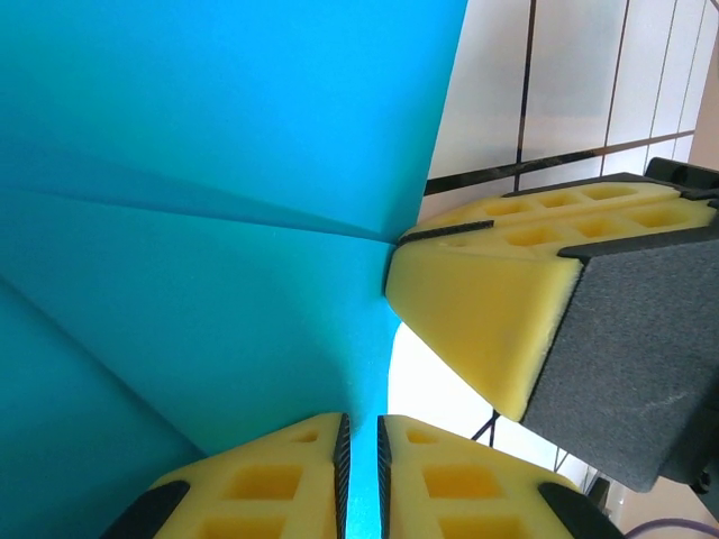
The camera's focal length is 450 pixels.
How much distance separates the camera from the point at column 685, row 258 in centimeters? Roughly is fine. 7 centimeters
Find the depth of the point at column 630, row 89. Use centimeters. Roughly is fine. 23 centimeters
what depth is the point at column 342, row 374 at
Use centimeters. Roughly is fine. 10 centimeters
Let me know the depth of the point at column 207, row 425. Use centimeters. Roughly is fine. 7 centimeters
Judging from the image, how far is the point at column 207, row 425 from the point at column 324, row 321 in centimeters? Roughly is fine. 3 centimeters
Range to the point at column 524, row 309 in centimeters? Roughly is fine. 8 centimeters
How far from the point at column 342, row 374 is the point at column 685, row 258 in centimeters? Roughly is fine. 7 centimeters
